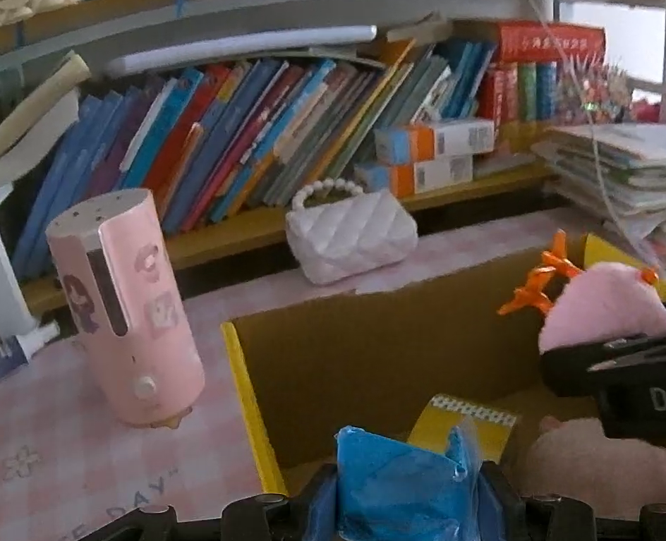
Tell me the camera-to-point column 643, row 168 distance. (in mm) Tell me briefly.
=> The depth of point column 643, row 168 is 485 millimeters.
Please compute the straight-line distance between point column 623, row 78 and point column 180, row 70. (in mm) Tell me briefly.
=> distance from point column 623, row 78 to point column 180, row 70 is roughly 648 millimeters
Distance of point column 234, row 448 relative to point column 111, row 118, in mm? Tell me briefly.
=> The real-world distance between point column 111, row 118 and point column 234, row 448 is approximately 403 millimeters.
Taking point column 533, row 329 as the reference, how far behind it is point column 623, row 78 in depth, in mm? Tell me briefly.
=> The range offset of point column 623, row 78 beyond point column 533, row 329 is 378 millimeters.
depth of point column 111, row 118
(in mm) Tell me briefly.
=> The range from the camera to point column 111, row 118 is 547 millimeters.
